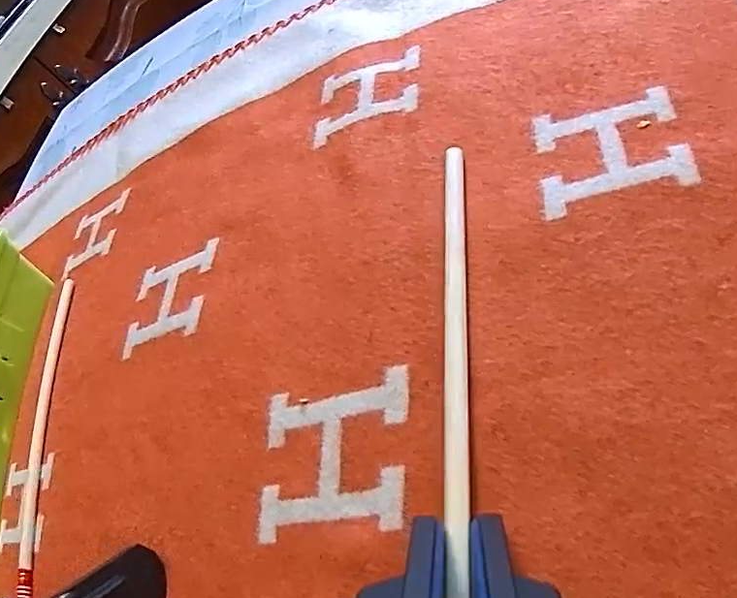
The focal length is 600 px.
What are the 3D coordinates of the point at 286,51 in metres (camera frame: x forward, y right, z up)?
(0.295, -0.046, 0.132)

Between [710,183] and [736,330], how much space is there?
0.046m

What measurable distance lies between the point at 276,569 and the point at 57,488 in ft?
0.425

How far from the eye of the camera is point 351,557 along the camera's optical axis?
5.48 inches

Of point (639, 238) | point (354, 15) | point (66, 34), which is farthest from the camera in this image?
point (66, 34)

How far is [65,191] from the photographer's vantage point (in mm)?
373

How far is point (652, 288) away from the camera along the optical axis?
5.31 inches

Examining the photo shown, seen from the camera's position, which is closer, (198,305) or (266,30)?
(198,305)

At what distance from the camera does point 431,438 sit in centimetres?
14.5

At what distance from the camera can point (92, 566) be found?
0.615ft

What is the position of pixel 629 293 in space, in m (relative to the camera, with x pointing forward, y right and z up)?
(0.137, 0.064, 0.003)

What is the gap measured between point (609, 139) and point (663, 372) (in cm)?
7.8

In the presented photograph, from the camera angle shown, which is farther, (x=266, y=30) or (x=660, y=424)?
(x=266, y=30)

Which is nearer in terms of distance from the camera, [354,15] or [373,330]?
[373,330]

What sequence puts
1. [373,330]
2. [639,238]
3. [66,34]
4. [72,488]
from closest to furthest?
[639,238], [373,330], [72,488], [66,34]

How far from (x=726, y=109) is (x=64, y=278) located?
320mm

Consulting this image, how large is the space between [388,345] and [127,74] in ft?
1.366

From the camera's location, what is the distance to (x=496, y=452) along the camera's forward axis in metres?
0.135

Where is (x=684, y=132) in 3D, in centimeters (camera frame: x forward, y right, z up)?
(15.3, 9.0, 5.2)

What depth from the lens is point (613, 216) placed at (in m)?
0.150

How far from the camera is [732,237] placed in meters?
0.130

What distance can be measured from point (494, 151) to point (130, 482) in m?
0.169

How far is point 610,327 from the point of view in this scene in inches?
5.34
